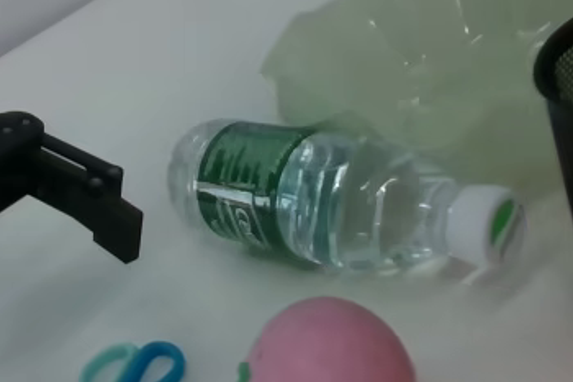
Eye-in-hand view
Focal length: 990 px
(1) I'm curious, is the bottle cap @ <488, 220> wider than 0.7in? (Y/N)
Solution: Y
(2) which way should the bottle cap @ <488, 220> move sideways to be horizontally centered in the image? one word please.
Solution: left
